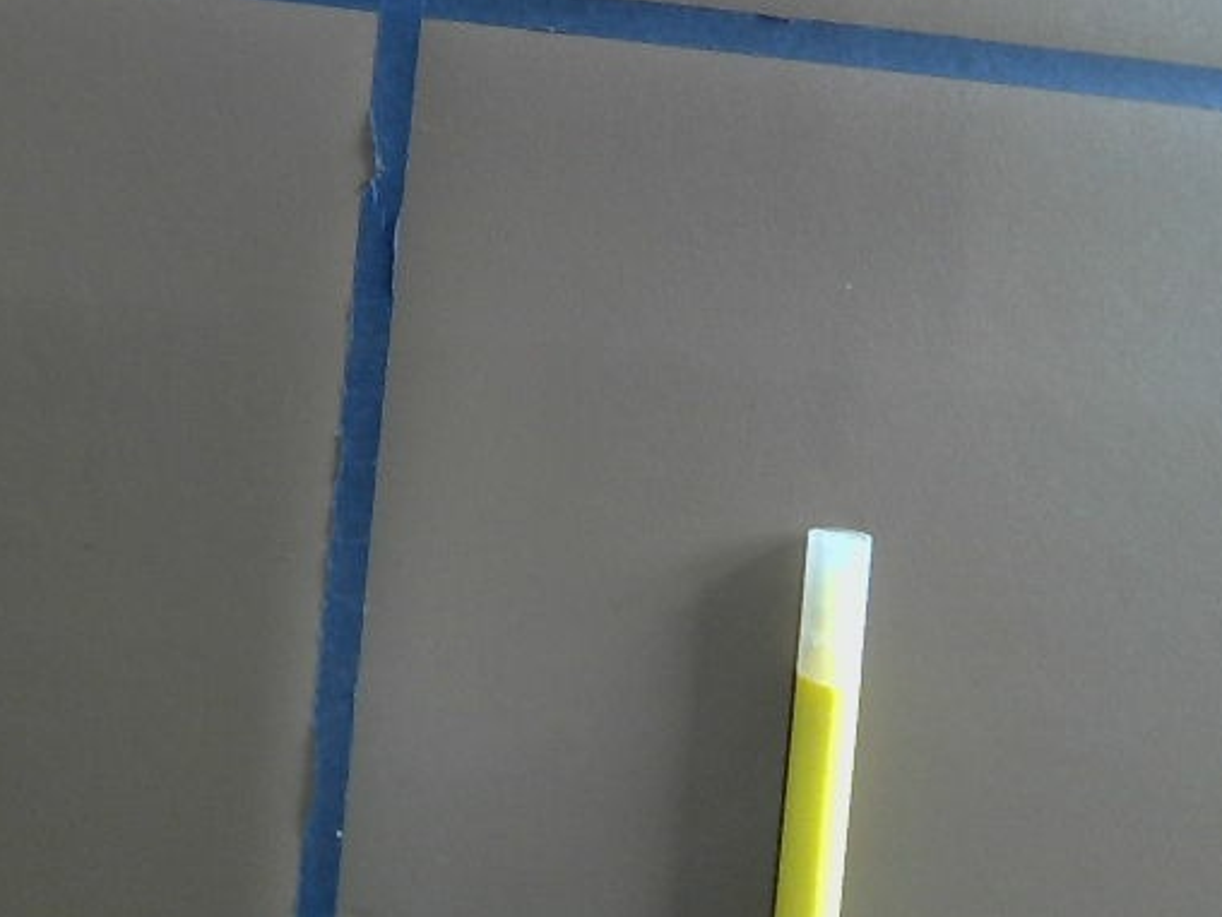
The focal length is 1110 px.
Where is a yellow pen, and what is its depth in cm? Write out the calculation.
Location: (831, 660)
Endpoints: (793, 725), (855, 731)
Size in pixels = √((855 − 793)² + (731 − 725)²) = 62 px
Physical size ≈ 1.5 cm
Distance from the camera = focal length × physical size / size in pixels = 1110 × 1.5 / 62 = 26.9 cm
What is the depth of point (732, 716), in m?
0.280
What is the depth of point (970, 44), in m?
0.274
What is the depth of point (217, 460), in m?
0.268
